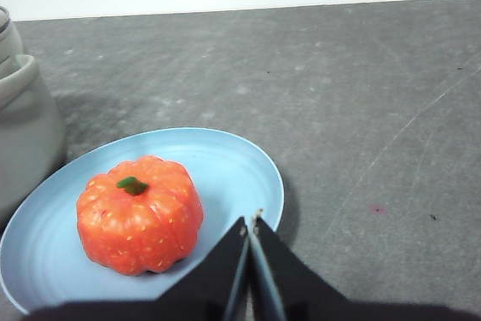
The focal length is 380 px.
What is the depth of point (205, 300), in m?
0.08
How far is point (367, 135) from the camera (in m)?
0.36
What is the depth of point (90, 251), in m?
0.24
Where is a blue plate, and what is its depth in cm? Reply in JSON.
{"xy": [47, 269], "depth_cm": 26.7}
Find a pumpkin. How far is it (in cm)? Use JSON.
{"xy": [139, 213], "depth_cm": 22.6}
